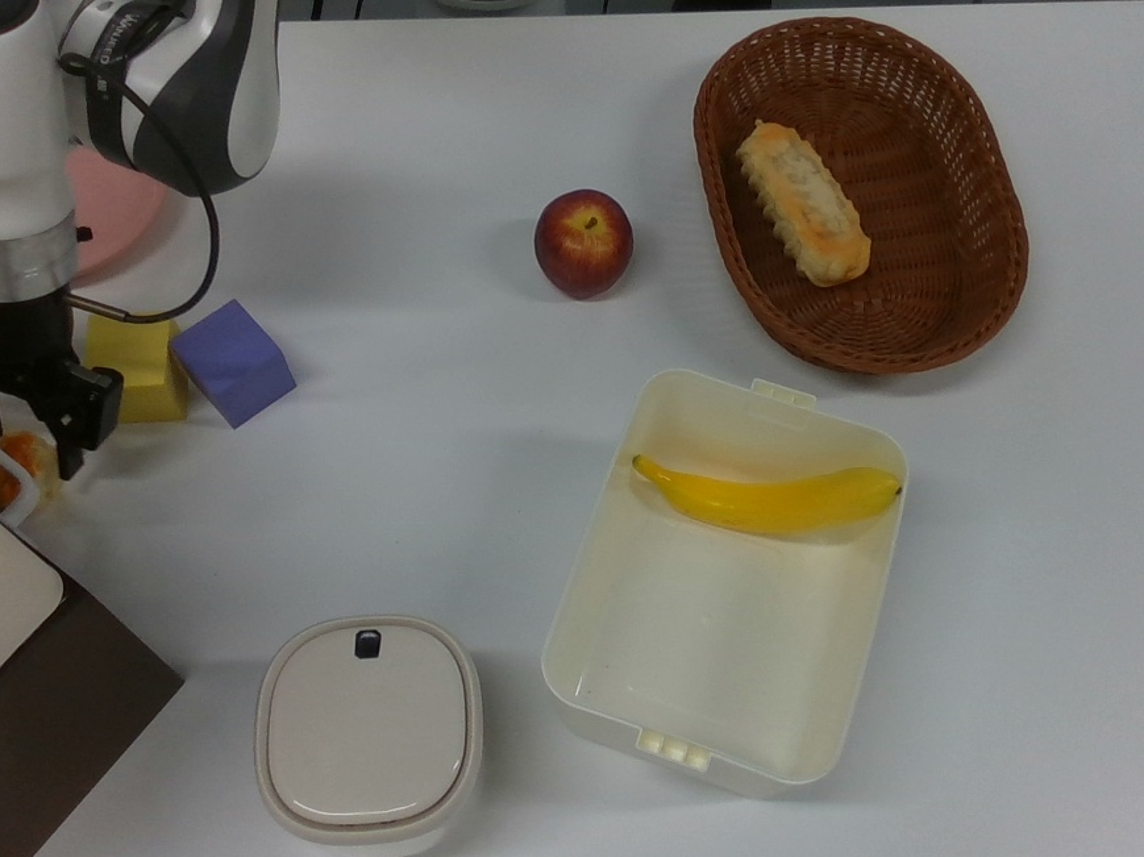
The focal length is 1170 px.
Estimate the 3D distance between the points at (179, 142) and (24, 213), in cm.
9.7
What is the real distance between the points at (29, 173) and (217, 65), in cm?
12.2
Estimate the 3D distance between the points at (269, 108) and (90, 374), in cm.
22.3
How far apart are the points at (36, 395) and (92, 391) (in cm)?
4.2
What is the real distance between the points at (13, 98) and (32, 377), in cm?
22.0
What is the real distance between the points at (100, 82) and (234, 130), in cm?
8.0
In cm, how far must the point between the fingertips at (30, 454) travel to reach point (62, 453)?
4.6
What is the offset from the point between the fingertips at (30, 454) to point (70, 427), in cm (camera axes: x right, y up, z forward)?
4.5, 1.9, -3.6
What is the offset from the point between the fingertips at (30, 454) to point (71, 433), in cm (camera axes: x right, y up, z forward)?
4.8, 1.5, -4.2
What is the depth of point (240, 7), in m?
0.677
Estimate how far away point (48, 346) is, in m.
0.758
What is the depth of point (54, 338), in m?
0.758
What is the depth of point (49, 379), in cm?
78.3
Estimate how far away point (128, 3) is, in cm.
69.9
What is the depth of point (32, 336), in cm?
74.2
